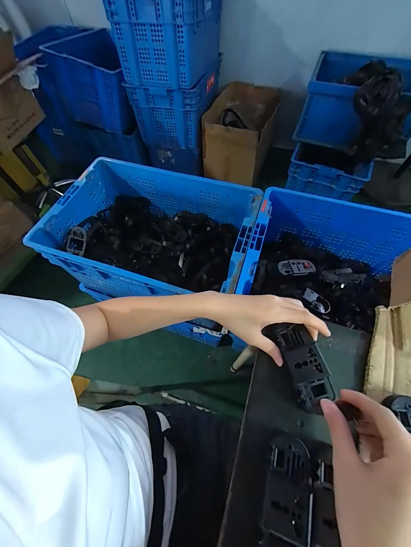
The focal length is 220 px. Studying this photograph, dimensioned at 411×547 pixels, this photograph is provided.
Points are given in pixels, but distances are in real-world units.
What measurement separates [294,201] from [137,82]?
40.19 inches

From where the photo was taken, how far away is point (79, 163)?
1.653 m

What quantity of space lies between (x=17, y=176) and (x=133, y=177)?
95.1 centimetres

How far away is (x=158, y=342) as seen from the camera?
3.402 feet

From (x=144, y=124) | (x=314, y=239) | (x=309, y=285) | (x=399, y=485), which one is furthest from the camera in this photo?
(x=144, y=124)

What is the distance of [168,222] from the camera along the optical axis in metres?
0.868

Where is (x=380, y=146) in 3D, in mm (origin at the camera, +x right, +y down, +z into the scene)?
(764, -556, 976)

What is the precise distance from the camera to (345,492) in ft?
0.568

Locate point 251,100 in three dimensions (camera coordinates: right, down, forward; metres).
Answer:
(0.295, -1.121, 1.448)

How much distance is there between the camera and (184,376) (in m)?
0.978

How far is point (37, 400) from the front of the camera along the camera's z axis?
159 mm

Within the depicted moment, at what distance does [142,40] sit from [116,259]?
1.015 m

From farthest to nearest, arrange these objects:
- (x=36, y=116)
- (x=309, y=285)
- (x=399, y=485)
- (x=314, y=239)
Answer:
(x=36, y=116)
(x=314, y=239)
(x=309, y=285)
(x=399, y=485)

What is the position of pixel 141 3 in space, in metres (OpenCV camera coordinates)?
(-0.253, -1.079, 0.891)

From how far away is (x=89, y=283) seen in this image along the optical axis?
725 millimetres

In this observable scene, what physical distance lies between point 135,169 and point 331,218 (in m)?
0.654

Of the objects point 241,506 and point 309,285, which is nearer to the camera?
point 241,506

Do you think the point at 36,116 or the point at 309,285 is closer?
the point at 309,285

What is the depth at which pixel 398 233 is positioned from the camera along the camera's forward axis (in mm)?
640

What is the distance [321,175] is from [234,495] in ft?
4.399

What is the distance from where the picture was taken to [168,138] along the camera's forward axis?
132.9 centimetres

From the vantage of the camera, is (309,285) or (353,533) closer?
(353,533)

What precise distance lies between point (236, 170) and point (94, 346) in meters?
1.386
